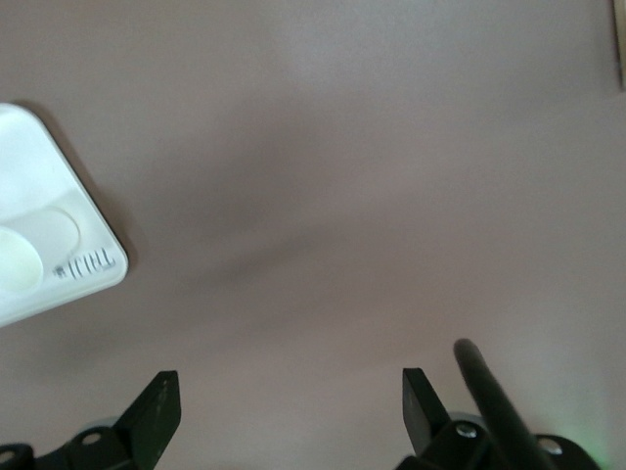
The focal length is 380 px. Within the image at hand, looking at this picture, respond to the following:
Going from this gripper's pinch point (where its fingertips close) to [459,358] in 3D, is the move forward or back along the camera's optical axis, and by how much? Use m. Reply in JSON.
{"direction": "back", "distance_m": 0.024}

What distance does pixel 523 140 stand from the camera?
39.8 cm

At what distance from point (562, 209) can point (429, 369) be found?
26.6cm

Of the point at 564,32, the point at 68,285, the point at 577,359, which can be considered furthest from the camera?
the point at 577,359

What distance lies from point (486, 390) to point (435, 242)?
0.349 m

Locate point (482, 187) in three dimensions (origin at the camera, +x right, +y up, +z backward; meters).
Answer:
(0.186, 0.055, -0.419)

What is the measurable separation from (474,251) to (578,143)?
0.511 ft

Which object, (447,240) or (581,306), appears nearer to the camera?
(447,240)

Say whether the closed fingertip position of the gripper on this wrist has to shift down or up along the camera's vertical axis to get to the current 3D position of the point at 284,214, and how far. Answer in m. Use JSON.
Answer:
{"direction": "up", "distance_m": 0.085}

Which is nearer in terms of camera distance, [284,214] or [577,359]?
[284,214]

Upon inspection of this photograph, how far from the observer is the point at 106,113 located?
1.284ft

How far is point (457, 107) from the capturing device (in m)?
0.386

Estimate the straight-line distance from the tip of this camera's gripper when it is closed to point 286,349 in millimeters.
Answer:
359

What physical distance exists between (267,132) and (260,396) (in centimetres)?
37.1

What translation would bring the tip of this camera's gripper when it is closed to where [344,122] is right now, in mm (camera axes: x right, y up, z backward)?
(42, 178, -229)

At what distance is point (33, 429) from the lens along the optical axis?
22.89 inches

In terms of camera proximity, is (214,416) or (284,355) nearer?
(284,355)

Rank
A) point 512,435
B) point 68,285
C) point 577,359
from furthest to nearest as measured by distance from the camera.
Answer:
1. point 577,359
2. point 68,285
3. point 512,435

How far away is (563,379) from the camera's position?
0.527 m

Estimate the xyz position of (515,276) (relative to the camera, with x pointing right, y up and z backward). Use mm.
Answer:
(247, -49, -463)

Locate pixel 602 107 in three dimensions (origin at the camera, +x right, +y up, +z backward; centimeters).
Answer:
(29.4, 13.2, -38.4)

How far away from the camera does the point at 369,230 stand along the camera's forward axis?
0.441 metres

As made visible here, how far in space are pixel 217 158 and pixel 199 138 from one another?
27 millimetres

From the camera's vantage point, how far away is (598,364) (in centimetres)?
51.6

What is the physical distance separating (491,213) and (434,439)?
14.92 inches

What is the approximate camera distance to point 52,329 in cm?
50.4

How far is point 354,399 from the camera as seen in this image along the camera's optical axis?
1.789 ft
